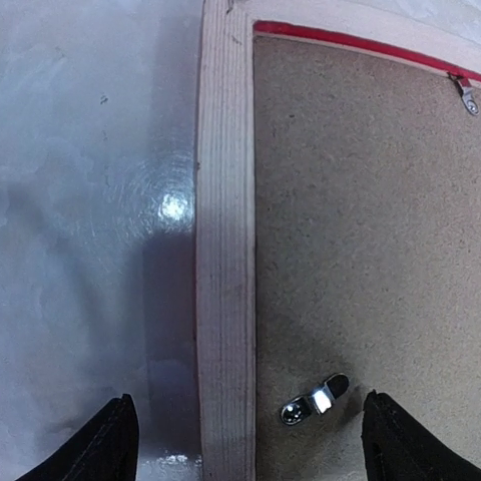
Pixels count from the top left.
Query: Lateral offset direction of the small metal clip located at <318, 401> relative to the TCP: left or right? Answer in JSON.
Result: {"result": "right"}
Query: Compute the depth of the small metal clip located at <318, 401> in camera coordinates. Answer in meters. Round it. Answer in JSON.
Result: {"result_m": 0.10}
